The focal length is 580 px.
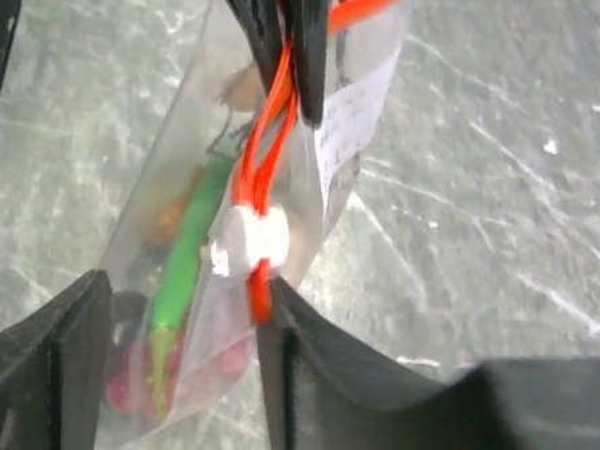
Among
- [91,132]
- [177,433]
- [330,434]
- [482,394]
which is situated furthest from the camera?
[91,132]

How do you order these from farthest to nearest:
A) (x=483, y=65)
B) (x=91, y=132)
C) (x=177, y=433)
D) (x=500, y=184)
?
(x=483, y=65) > (x=500, y=184) > (x=91, y=132) > (x=177, y=433)

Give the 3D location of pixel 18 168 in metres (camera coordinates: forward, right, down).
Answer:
(0.371, -0.192, -0.038)

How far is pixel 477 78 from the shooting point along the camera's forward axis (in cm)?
51.2

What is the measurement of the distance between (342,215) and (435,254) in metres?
0.072

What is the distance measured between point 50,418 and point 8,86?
36.4 cm

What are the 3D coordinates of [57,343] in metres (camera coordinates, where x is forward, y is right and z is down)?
(0.098, -0.043, 0.021)

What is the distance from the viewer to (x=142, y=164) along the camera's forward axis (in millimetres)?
399

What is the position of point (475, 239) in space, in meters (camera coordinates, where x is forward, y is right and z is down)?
(0.452, 0.126, 0.010)

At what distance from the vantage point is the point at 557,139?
51.0 centimetres

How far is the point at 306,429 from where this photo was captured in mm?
90

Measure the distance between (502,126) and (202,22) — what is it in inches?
10.12

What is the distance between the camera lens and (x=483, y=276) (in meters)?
0.441

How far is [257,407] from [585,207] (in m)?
0.305

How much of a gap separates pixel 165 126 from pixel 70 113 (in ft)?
0.254

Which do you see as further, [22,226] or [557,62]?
[557,62]

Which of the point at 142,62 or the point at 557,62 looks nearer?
the point at 142,62

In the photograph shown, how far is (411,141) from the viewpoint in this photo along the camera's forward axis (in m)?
0.469

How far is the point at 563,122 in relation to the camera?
519 mm

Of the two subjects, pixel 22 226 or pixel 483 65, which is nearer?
pixel 22 226

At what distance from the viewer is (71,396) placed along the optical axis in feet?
0.355

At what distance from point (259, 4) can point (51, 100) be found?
1.023 ft

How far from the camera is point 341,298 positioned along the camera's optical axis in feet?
1.324
